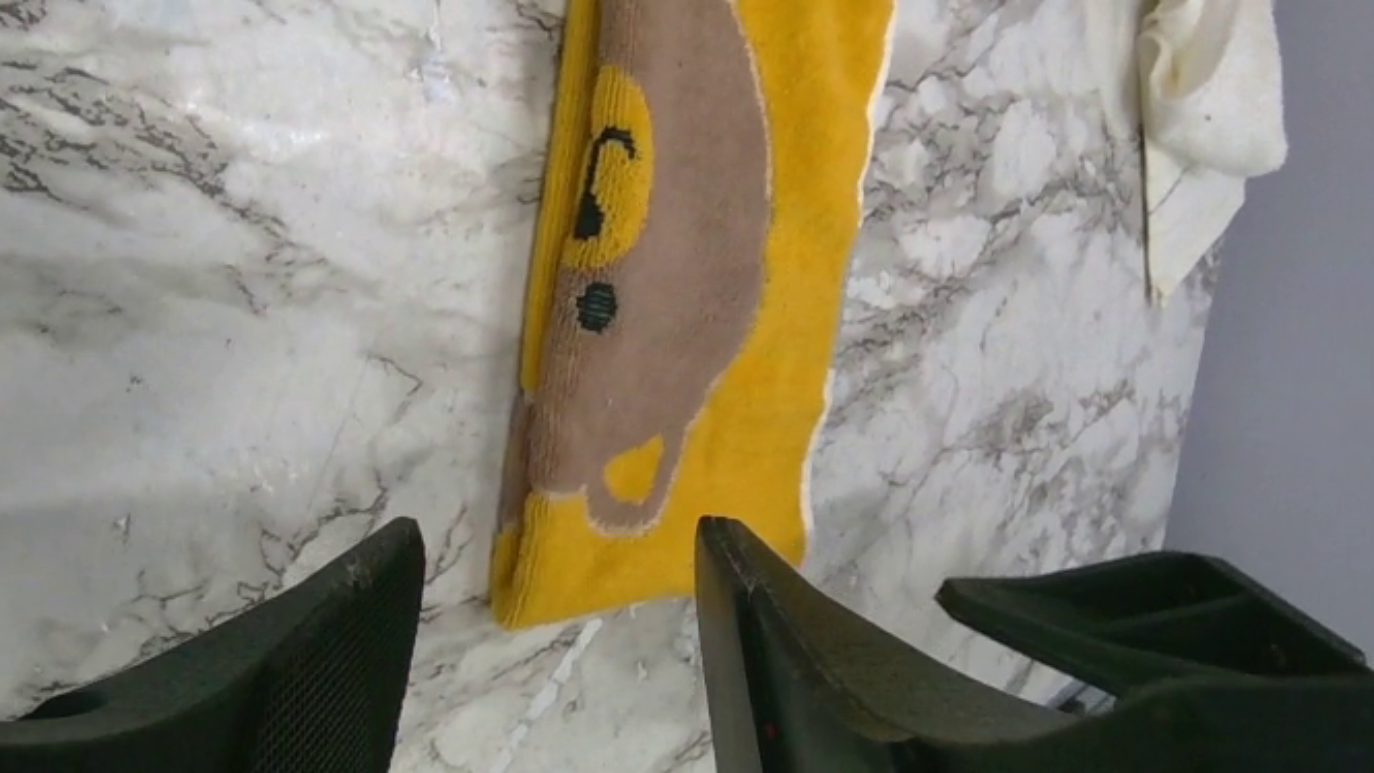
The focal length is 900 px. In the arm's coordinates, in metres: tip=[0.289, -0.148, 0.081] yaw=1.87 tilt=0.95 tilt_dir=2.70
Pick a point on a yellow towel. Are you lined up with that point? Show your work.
Yellow towel: pixel (730, 9)
Going straight down, the gripper lands at: (346, 454)
Offset right in the image ≈ 0.102 m
Offset up in the image ≈ 0.104 m
Image right, in the arm's axes = (cos(yaw), sin(yaw)) = (cos(1.87), sin(1.87)) = (-0.295, 0.956)
Image up, in the arm's axes = (-sin(yaw), cos(yaw)) = (-0.956, -0.295)
Move = offset right × image right + offset up × image up = 0.102 × (-0.295, 0.956) + 0.104 × (-0.956, -0.295) = (-0.130, 0.067) m
Goal = tip + move = (0.289, -0.148) + (-0.130, 0.067) = (0.159, -0.081) m
Distance to move = √((-0.130)² + 0.067²) = 0.146 m
Lined up (within 0.02 m)? 0.146 ≥ 0.02, so no
